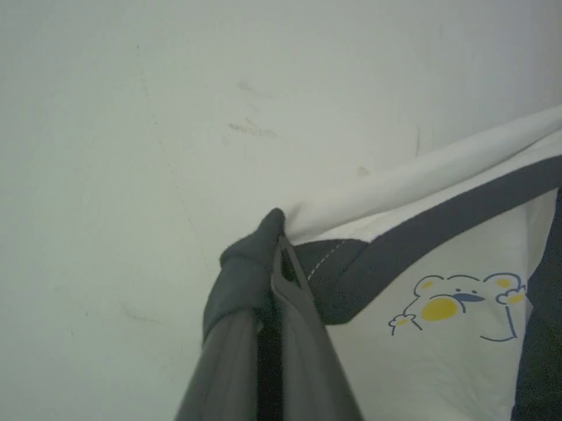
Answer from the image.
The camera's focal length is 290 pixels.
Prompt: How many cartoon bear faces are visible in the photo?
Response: One bear face

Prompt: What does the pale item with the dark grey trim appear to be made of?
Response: Fabric

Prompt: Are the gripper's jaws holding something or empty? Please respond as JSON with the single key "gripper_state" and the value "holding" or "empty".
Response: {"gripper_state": "holding"}

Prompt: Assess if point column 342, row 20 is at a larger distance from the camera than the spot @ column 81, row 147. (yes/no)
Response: yes

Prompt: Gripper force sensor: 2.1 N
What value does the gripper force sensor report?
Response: The gripper force sensor reports 2.1 N.

